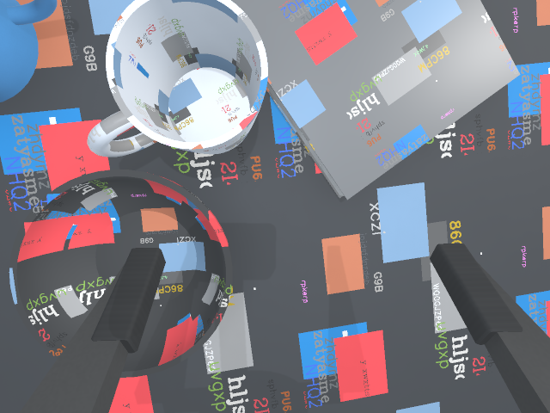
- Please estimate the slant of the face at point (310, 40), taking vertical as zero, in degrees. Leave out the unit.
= 90
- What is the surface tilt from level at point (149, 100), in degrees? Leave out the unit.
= 87
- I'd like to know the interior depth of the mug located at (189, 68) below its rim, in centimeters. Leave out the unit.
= 8.1
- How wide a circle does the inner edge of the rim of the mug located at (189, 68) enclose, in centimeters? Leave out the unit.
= 6.8
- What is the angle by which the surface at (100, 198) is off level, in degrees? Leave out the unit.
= 52
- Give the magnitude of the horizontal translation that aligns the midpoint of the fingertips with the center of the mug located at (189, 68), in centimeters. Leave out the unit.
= 8.6
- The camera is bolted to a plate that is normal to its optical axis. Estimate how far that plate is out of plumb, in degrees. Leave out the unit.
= 82
